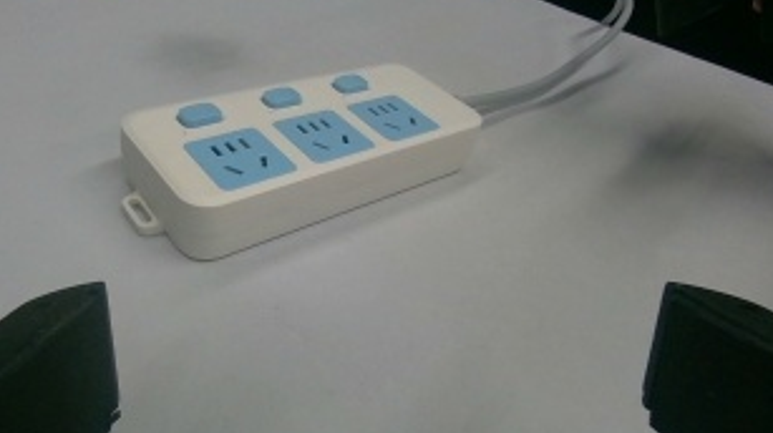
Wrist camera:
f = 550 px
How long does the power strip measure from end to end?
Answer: 16.9cm
